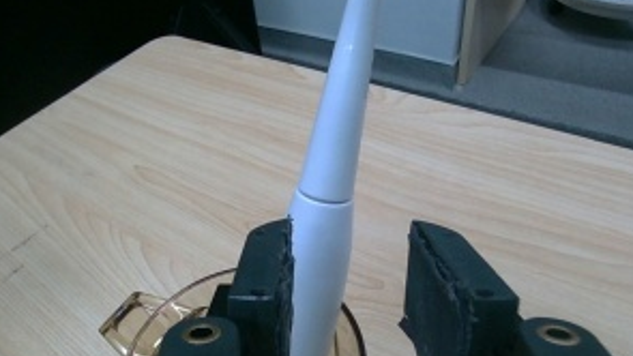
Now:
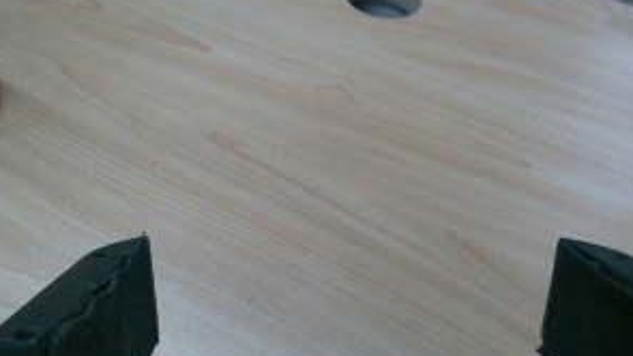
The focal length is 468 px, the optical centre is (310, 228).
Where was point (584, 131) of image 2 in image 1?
out of view
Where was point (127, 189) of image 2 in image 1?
out of view
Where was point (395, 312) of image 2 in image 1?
out of view
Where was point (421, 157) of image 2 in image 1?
out of view
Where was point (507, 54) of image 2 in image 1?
out of view
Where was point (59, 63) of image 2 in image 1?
out of view
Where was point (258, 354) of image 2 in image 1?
out of view
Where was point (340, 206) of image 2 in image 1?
out of view
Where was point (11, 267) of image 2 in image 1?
out of view
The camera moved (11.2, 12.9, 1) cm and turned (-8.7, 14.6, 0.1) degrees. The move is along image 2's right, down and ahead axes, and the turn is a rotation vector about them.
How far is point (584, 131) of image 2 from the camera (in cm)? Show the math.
Match in image 1: out of view, so can't triangulate
Depth by eye: about 24.1 cm
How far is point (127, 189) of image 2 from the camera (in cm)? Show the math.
Match in image 1: out of view, so can't triangulate
Depth by eye: about 19.8 cm
